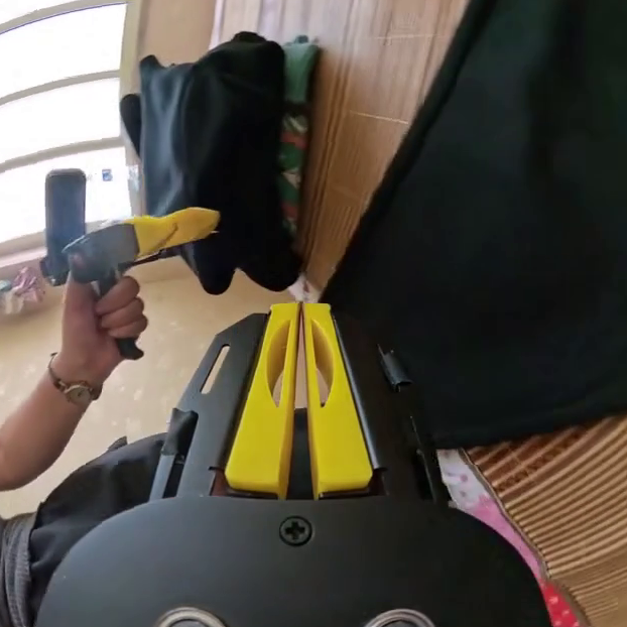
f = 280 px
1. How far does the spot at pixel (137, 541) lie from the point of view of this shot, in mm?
It's 37 mm away.
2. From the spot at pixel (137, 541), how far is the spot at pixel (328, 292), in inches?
15.9 in or so.
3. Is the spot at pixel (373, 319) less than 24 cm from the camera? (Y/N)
N
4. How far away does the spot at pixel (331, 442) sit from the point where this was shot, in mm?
68 mm.
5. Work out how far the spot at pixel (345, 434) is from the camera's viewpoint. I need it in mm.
It's about 70 mm away.
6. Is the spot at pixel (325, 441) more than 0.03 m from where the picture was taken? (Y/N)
Y
